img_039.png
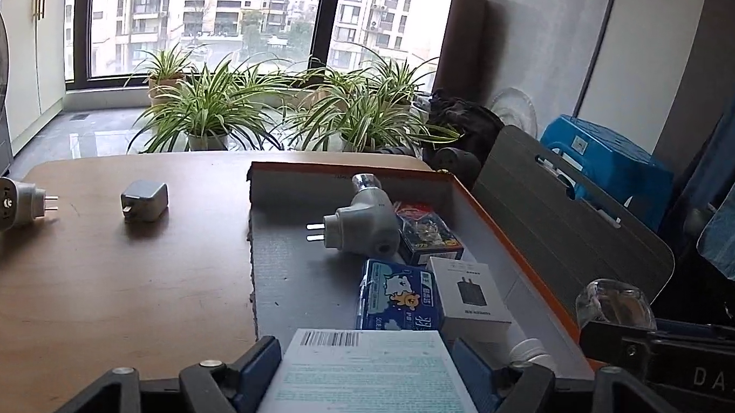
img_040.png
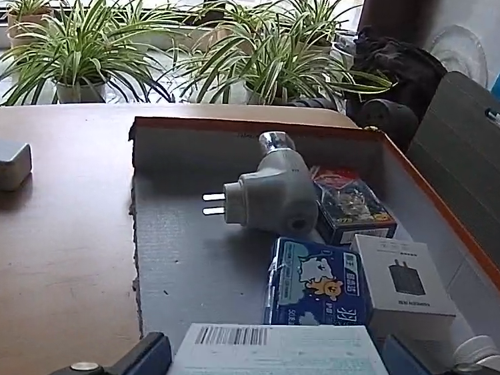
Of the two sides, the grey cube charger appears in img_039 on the left.
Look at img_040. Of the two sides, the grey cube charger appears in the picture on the left.
